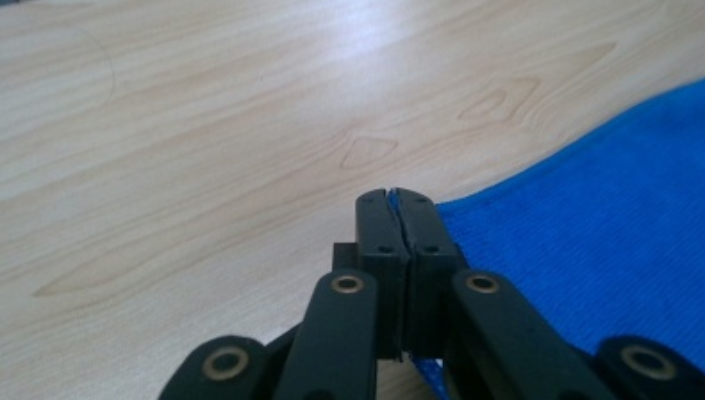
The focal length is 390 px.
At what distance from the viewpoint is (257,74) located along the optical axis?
0.205 m

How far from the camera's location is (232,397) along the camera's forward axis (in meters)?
0.051

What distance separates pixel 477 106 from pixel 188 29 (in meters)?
0.167

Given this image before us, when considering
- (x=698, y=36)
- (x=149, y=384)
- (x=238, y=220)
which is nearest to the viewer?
(x=149, y=384)

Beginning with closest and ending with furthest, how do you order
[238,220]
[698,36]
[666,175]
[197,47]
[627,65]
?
[238,220] → [666,175] → [197,47] → [627,65] → [698,36]

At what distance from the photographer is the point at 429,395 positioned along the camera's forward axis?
0.431 ft

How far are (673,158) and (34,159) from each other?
0.987ft

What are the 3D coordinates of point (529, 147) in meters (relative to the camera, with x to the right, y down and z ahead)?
(0.088, -0.026, 0.193)

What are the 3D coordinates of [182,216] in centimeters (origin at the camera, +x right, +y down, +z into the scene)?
(-7.0, 0.7, 15.8)

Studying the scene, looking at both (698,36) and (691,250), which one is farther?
(698,36)

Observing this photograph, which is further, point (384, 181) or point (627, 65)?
point (627, 65)

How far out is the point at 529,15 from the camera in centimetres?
25.3

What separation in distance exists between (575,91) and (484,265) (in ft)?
0.424

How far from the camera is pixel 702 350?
13.4 cm

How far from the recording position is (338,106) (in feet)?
0.647

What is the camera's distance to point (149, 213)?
15.8 centimetres

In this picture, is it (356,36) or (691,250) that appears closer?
(691,250)

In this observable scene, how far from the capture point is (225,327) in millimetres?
137

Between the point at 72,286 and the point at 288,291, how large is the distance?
79mm

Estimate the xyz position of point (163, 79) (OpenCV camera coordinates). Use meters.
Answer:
(-0.097, -0.062, 0.197)

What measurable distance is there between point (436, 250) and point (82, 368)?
124 millimetres

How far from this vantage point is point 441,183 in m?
0.178

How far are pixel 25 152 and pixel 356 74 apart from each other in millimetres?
159
